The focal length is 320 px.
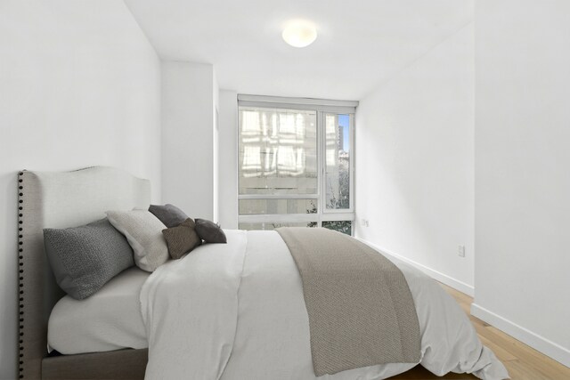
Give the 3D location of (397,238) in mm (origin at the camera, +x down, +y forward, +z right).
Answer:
(660, 4363, 1547)

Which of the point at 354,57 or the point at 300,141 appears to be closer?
the point at 354,57

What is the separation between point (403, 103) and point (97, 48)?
356 centimetres

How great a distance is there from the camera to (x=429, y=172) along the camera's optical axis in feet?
12.2

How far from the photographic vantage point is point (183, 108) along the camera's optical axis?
3.91 m

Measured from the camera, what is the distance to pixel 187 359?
1350mm

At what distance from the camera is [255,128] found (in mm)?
5461

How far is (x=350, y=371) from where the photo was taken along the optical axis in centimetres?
152

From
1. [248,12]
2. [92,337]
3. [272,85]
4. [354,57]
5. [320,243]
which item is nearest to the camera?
[92,337]

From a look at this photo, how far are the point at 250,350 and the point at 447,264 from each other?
8.94ft

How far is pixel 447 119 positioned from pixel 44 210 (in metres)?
3.55

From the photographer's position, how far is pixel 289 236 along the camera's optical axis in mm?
2504

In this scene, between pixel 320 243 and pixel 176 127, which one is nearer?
pixel 320 243

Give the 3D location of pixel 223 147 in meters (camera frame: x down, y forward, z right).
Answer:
(-0.69, 5.11, -0.98)

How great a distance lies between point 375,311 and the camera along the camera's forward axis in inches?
60.7

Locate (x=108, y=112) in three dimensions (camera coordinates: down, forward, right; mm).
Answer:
(-570, 2338, -1300)

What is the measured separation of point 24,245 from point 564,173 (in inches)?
114

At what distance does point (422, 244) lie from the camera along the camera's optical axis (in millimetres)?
3809

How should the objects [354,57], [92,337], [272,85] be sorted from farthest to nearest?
1. [272,85]
2. [354,57]
3. [92,337]

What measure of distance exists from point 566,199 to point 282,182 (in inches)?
160

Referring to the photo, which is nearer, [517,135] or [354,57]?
[517,135]

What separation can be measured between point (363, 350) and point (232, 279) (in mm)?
706

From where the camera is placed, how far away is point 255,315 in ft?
4.80
